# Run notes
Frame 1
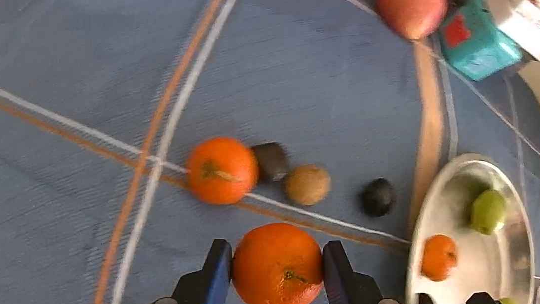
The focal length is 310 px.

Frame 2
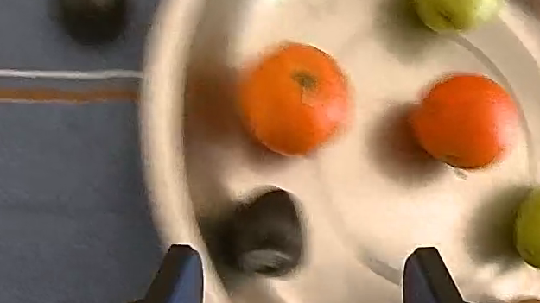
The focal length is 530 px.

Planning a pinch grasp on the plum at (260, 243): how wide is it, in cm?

2.3 cm

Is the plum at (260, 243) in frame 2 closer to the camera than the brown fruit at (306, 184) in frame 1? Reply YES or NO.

YES

